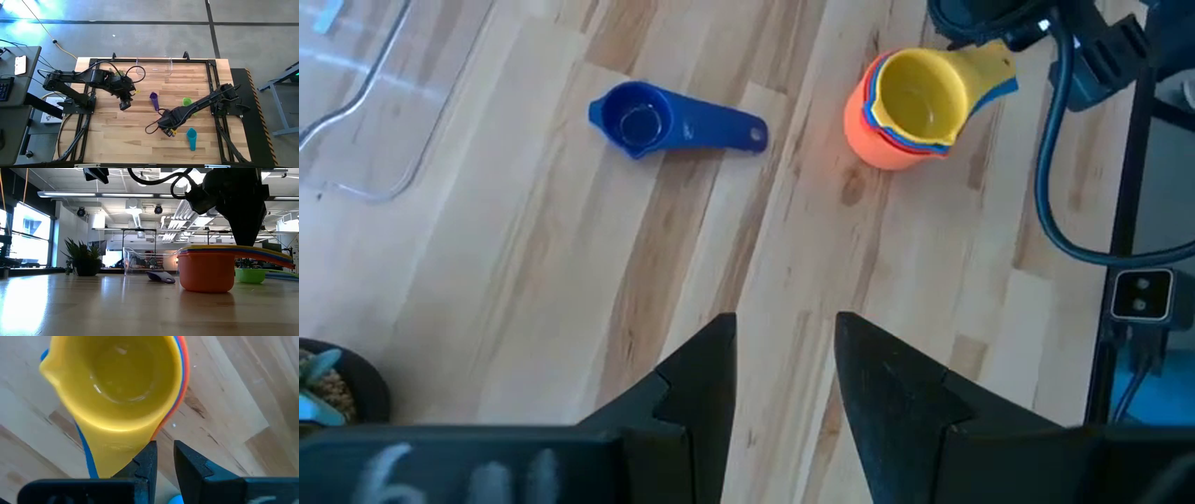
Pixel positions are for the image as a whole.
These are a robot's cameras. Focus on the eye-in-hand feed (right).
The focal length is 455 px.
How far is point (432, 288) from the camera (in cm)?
31.4
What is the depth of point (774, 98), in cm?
37.5
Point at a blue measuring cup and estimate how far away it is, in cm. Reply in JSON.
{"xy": [666, 125], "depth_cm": 34.0}
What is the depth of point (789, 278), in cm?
35.8
